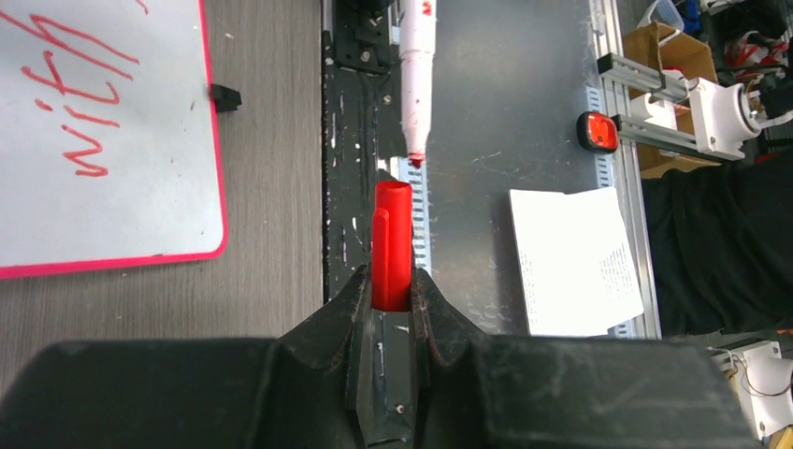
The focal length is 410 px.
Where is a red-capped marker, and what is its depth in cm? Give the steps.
Pixel: (392, 220)
Endpoints: (392, 181), (392, 311)
Apparent size = 311 - 181 = 130 px
Real size: about 3.9 cm
Depth = focal length * real size / apparent size = 410 * 3.9 / 130 = 12.3 cm
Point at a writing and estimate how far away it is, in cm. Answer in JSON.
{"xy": [42, 27], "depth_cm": 22.9}
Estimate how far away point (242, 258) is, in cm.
38.2
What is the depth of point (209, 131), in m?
0.353
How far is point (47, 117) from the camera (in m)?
0.224
